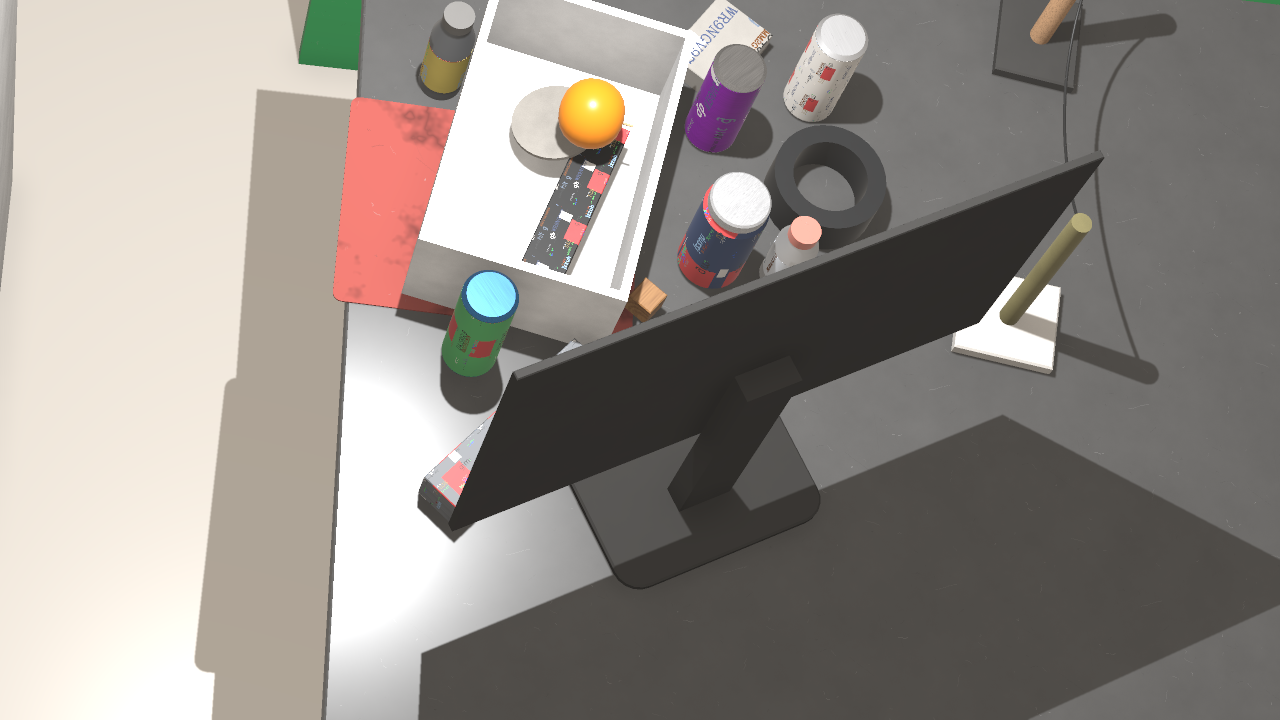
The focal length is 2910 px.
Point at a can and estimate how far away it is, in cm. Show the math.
Location: (825, 67)
Edge pixels: (802, 56), (848, 80)
Apparent size = sqrt((848 - 802)**2 + (80 - 56)**2) = 52 px
Actual size ~ 5.1 cm
Distance = focal length * actual size / apparent size = 2910 * 5.1 / 52 = 285.4 cm
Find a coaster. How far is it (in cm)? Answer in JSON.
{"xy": [542, 125], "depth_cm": 283.5}
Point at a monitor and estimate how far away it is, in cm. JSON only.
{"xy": [743, 384], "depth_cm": 249.5}
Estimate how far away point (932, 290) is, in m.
2.545
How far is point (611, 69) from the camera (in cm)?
288.8
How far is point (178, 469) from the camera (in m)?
3.447
